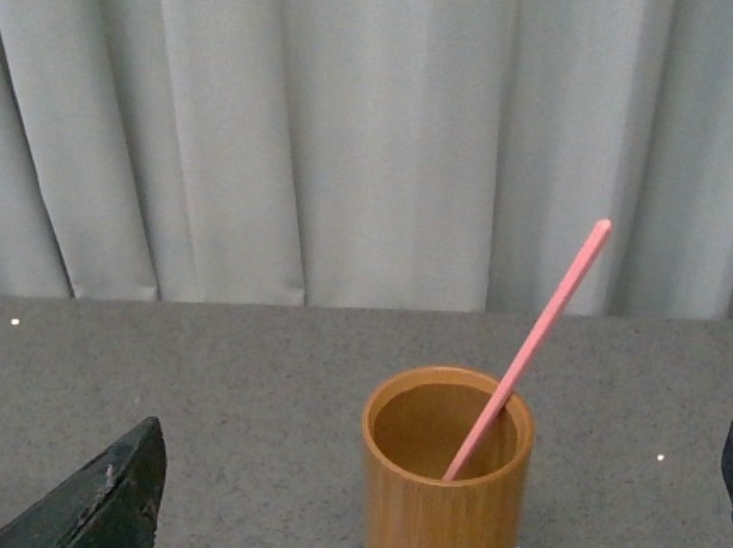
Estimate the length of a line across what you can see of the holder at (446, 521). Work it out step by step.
Real size ≈ 7.2 cm
Edges: (366, 510), (518, 510)
Size in the image = 518 - 366 = 152 px
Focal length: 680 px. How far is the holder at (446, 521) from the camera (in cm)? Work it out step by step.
Depth = focal length · real size / size in the image = 680 · 7.2 / 152 = 32.2 cm
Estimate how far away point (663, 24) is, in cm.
51.8
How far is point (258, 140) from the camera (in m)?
0.551
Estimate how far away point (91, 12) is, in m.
0.513
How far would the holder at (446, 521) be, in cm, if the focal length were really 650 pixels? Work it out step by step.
Depth = focal length · real size / size in the image = 650 · 7.2 / 152 = 30.8 cm
